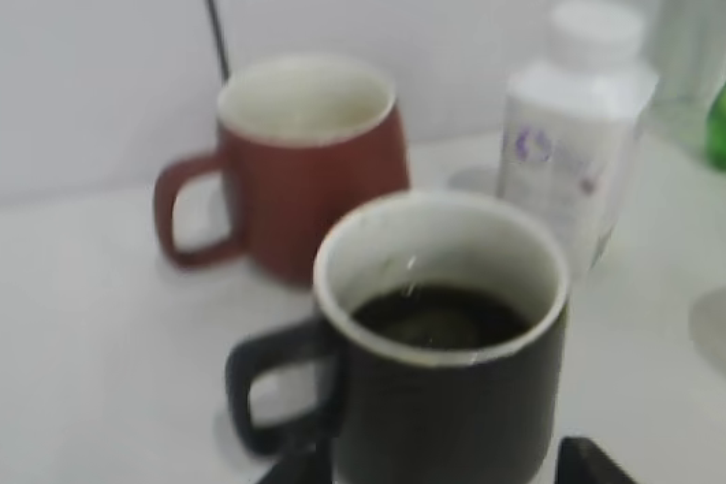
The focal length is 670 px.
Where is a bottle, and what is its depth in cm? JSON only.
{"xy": [579, 101], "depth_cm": 27.8}
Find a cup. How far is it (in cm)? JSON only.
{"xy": [302, 96], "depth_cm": 32.9}
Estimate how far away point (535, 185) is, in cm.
30.7
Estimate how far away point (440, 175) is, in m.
0.401
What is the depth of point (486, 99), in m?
0.423
